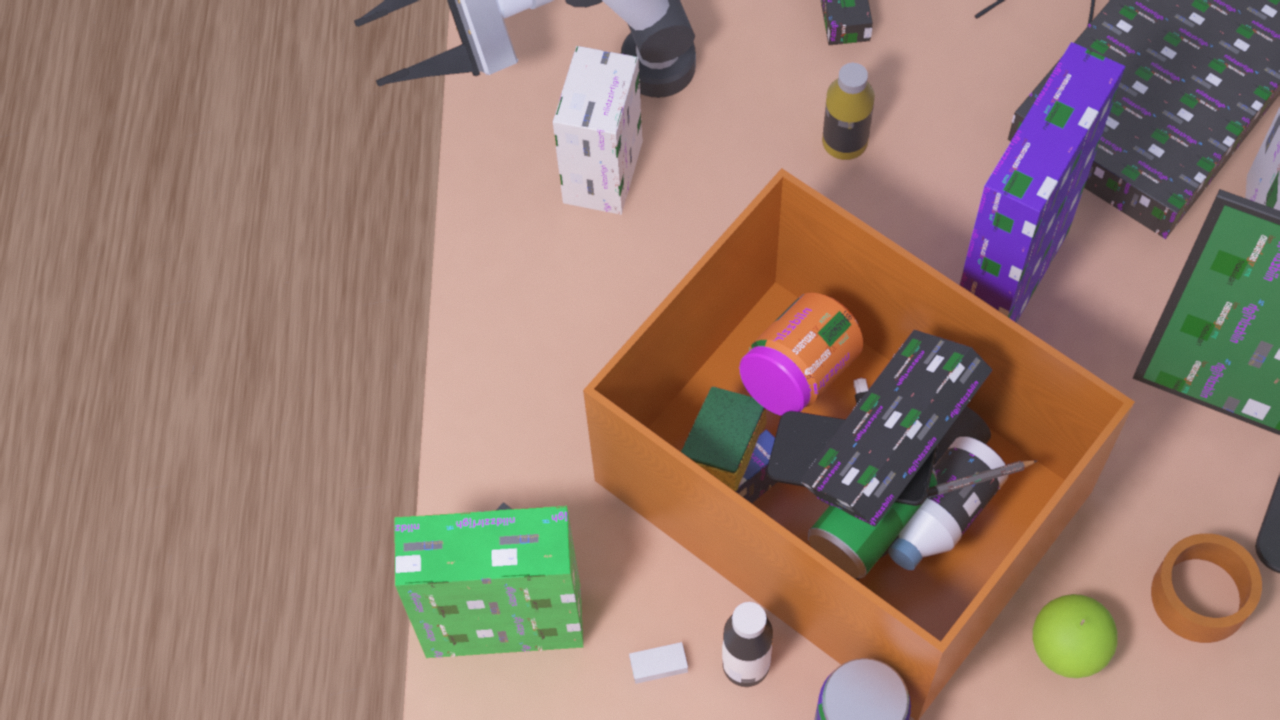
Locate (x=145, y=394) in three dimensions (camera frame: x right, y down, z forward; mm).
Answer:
(-727, 51, 2902)

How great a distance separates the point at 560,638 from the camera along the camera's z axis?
1.90 metres

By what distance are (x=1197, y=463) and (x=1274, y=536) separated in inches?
4.12

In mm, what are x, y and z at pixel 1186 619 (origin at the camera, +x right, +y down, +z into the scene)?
(519, 246, 1874)

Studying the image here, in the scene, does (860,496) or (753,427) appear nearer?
(860,496)

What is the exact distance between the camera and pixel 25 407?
2.90 metres

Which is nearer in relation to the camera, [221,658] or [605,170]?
[605,170]

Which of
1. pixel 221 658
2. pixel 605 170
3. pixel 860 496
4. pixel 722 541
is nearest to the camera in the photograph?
pixel 860 496

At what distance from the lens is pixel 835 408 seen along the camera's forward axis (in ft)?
6.65

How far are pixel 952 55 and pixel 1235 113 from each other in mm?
315

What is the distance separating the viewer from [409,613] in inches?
70.95

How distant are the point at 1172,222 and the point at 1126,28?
9.23 inches

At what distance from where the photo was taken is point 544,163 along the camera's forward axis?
2167 millimetres

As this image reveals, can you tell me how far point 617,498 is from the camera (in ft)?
6.54

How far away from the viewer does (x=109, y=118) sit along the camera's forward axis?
3113 mm

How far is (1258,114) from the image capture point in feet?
6.97

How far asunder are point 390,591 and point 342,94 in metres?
0.83
